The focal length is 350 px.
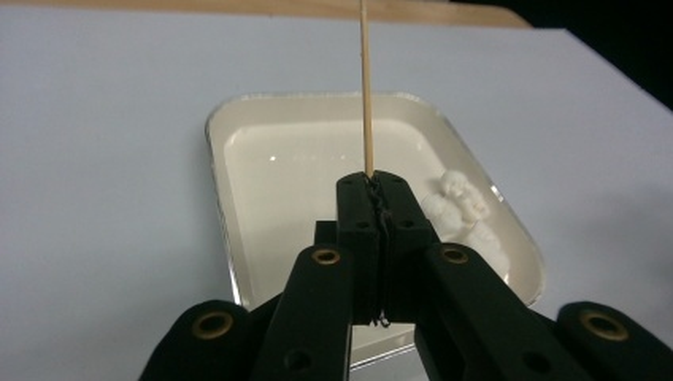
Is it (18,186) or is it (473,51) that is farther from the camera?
(473,51)

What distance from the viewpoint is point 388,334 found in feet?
0.485

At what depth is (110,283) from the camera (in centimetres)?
13.8

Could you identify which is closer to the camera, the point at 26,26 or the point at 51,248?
the point at 51,248

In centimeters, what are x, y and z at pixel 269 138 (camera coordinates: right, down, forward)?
(-4.0, -3.1, 20.4)

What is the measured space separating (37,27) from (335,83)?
7.68 inches

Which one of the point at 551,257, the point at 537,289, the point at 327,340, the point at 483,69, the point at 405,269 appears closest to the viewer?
the point at 327,340

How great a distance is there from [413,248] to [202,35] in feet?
0.818

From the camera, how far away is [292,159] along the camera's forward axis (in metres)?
0.199

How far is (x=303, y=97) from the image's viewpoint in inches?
8.24

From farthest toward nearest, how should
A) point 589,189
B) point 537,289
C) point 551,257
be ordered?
point 589,189, point 551,257, point 537,289

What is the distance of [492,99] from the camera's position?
0.972 ft

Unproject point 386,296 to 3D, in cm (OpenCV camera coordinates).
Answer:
(1.1, 2.4, 7.7)

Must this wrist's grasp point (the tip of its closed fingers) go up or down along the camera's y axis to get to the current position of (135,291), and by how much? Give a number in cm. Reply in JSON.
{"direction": "down", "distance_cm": 3.3}

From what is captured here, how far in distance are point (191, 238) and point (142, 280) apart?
1.02 inches

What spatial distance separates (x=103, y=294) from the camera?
13.5 cm

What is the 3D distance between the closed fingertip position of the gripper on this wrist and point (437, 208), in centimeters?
8.8

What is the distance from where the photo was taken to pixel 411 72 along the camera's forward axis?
292 mm

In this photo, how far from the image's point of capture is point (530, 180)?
0.242 m

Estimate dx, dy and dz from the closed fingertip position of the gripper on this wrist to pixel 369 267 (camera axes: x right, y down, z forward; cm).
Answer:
(-0.2, 0.9, -3.8)

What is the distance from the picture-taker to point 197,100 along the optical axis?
8.36 inches

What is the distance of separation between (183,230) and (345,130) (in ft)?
0.379

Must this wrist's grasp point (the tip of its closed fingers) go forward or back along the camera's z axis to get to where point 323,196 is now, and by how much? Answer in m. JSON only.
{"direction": "forward", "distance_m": 0.074}

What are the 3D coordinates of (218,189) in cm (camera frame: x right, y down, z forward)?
(-5.3, -0.1, 15.3)

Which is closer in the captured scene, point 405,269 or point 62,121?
point 405,269

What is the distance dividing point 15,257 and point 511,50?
1.415 feet

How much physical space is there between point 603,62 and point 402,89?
310 millimetres
